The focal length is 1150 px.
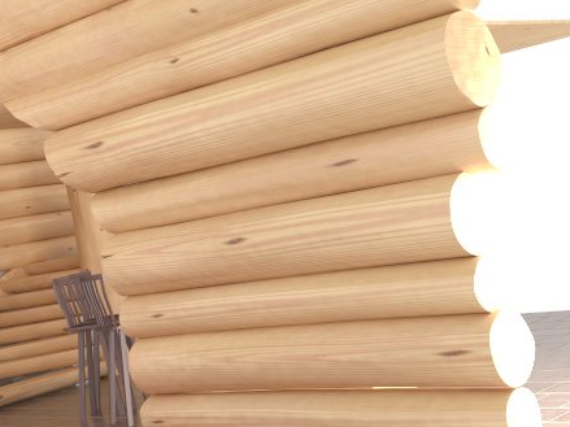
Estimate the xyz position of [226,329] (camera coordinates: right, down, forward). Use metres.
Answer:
(-0.38, 0.75, 7.47)

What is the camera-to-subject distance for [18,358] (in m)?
12.9

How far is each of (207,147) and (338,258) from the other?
1179 millimetres

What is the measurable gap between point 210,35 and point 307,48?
30.0 inches

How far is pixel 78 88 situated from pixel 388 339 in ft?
9.94

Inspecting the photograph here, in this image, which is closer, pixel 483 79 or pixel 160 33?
pixel 483 79

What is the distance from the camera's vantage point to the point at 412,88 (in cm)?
619

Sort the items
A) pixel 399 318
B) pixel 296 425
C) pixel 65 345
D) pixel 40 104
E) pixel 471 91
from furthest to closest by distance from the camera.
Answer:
pixel 65 345
pixel 40 104
pixel 296 425
pixel 399 318
pixel 471 91

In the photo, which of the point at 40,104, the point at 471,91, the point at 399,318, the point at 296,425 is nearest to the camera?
the point at 471,91

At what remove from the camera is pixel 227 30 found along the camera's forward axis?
7.14 metres

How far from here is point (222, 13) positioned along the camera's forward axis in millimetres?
7103

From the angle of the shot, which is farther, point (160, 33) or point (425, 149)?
point (160, 33)

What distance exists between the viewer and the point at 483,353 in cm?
610

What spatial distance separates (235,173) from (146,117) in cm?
78

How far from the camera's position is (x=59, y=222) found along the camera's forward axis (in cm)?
1464

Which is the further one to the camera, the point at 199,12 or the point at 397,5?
the point at 199,12

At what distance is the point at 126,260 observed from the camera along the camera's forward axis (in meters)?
7.88

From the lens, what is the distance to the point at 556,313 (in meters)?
12.6

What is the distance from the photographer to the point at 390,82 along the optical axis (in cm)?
625

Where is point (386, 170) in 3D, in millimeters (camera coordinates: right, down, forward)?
(560, -239, 6527)

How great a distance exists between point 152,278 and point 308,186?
4.79 feet

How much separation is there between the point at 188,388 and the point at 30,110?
8.01 feet

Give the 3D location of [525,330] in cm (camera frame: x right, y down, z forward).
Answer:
(128, 63, 633)
